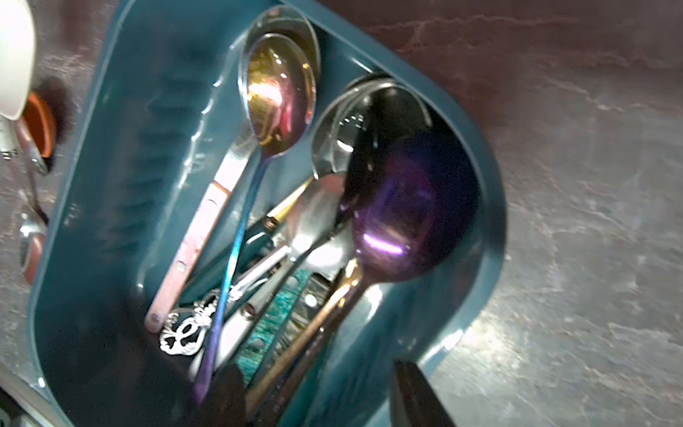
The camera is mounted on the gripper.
How far is the storage box seen at (x=128, y=150) from me, looking through this camera? (Unit: m) Number only. -> 0.197
Who is nearer to the camera, pixel (x=287, y=408) or pixel (x=529, y=110)? -> pixel (x=529, y=110)
Let me know the depth of pixel (x=572, y=108). (Unit: m) Number only. -> 0.165
Say the depth of pixel (x=557, y=354). (Unit: m) Number only. -> 0.197
Tell me how far into the scene pixel (x=288, y=47) sits, measured from the camera. (Unit: m) Number only. -> 0.172
